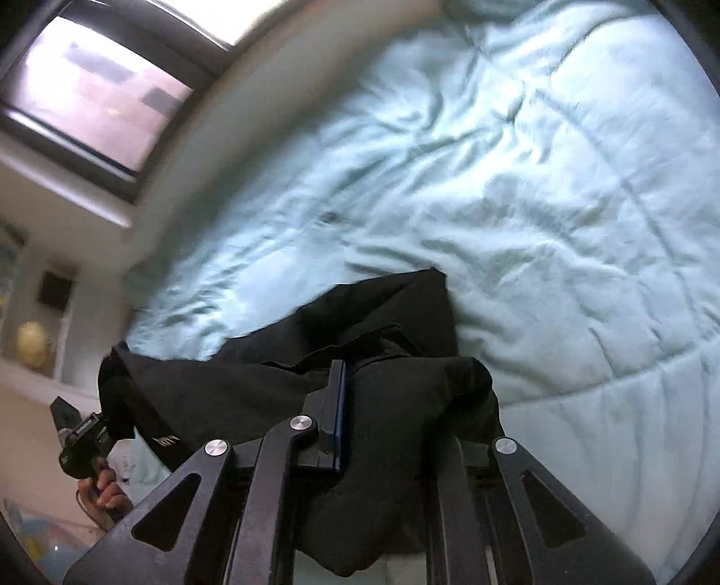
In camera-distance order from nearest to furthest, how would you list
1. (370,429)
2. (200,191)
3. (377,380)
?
(370,429) → (377,380) → (200,191)

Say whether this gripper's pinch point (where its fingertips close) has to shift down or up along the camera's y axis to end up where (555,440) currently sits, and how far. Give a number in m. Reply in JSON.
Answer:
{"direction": "down", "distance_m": 0.087}

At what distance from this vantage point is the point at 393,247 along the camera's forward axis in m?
0.337

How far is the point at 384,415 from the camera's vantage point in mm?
87

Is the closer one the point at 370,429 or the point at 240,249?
the point at 370,429

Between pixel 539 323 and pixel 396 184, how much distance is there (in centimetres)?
25.2

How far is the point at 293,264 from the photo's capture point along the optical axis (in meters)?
0.449

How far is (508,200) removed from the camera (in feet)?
0.825

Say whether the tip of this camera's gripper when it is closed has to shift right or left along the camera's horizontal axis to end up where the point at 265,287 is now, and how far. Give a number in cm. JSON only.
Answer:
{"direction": "left", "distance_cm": 16.9}

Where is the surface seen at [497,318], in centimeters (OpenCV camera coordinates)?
(13.1, 1.7, 24.3)

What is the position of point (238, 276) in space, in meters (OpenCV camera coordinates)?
(-0.251, -0.051, 0.536)

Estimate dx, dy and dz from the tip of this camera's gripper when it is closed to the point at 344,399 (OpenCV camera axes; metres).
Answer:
(-0.007, -0.001, -0.035)

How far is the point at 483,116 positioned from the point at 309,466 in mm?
420

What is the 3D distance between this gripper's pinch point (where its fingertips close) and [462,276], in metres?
0.190

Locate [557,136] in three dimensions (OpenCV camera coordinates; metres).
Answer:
(0.224, -0.187, 0.213)

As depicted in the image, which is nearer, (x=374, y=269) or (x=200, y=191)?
(x=374, y=269)

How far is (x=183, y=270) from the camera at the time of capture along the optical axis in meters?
0.715

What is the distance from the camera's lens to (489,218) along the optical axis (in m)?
0.263

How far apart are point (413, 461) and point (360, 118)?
517mm

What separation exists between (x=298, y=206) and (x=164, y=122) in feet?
2.061

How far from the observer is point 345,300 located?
11.21 inches

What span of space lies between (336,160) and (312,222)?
121 millimetres

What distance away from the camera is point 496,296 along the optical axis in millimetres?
248

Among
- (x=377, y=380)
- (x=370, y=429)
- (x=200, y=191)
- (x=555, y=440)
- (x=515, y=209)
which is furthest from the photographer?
(x=200, y=191)

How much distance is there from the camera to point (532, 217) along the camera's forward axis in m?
0.233

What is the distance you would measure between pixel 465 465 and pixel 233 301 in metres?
0.541

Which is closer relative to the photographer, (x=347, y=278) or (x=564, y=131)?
(x=564, y=131)
